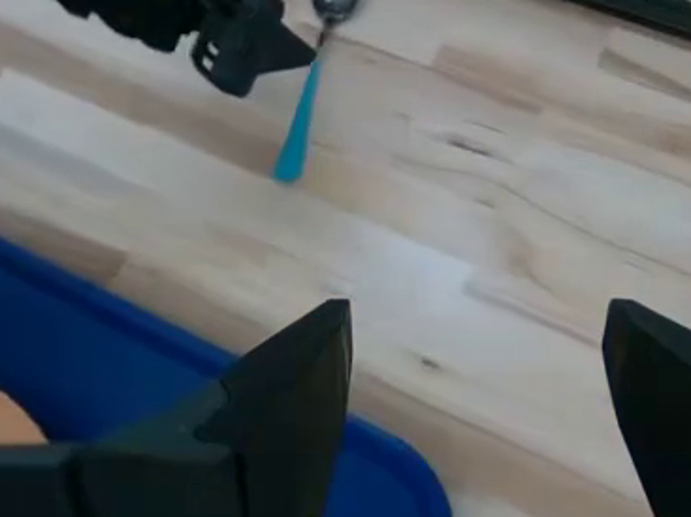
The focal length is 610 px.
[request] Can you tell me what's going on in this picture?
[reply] A dark gripper is open over a pale wooden table, with a blue tray at the lower left and another black gripper by a turquoise-handled spoon near the top.
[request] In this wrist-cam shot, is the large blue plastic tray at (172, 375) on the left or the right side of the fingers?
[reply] With respect to the fingers, the large blue plastic tray at (172, 375) is located on the left.
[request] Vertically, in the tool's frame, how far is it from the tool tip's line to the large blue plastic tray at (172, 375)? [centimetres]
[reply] In the eye-in-hand camera, the up/down gap between the gripper's aim and the large blue plastic tray at (172, 375) is 18.7cm down.
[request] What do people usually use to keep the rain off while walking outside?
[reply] An umbrella
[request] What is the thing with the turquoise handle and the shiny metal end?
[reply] A spoon
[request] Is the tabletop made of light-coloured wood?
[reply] Yes, the tabletop is pale wood.
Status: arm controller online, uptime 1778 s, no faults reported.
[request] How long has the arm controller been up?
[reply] 1778 s
